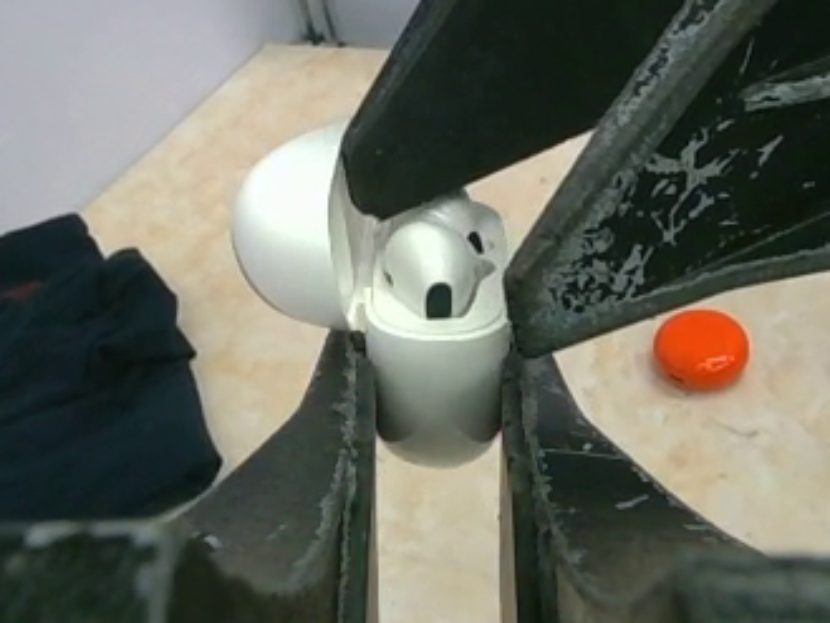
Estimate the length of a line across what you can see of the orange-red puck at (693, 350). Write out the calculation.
Real size ~ 4.7 cm
Edge pixels: (654, 350), (748, 350)
Size in the image = 748 - 654 = 94 px
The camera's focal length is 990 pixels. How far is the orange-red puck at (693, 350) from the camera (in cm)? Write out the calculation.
Depth = focal length * real size / size in the image = 990 * 4.7 / 94 = 49.5 cm
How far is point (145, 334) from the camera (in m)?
0.559
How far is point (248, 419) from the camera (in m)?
0.555
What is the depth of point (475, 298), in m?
0.131
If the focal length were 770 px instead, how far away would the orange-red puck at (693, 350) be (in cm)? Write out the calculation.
Depth = focal length * real size / size in the image = 770 * 4.7 / 94 = 38.5 cm
